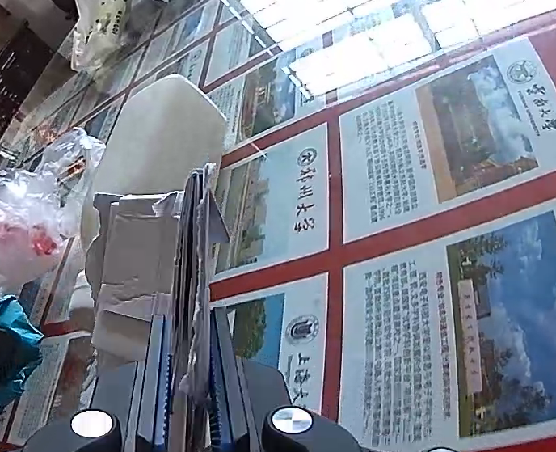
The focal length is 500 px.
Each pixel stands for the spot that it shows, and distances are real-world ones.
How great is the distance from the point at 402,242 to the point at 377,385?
0.051 meters

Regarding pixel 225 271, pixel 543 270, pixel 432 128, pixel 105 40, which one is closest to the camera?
pixel 543 270

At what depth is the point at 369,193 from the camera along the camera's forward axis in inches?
7.64

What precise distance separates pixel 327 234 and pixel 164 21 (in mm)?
395

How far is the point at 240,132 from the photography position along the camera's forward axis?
0.906 ft

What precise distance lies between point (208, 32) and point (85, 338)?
269 mm

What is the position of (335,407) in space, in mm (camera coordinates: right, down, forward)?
(20, 58, 153)

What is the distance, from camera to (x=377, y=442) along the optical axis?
13.7 cm

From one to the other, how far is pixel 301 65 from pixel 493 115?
0.428ft

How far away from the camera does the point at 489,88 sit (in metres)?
0.182

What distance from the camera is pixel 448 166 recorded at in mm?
177

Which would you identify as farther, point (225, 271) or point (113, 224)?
point (225, 271)

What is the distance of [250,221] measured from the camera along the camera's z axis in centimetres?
22.9

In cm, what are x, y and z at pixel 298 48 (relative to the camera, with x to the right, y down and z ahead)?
(1.5, -10.7, 28.8)

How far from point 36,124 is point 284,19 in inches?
16.85

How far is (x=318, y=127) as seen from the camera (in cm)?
23.6

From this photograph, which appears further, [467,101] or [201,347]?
[467,101]

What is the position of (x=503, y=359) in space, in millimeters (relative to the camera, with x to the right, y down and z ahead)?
(66, 38, 129)

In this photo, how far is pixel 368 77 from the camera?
0.232 metres

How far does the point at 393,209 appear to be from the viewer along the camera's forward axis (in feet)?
0.601

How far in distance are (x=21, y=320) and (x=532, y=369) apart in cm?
20.9

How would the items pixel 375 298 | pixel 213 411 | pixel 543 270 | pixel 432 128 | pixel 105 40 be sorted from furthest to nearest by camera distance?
pixel 105 40 > pixel 432 128 > pixel 375 298 > pixel 543 270 > pixel 213 411
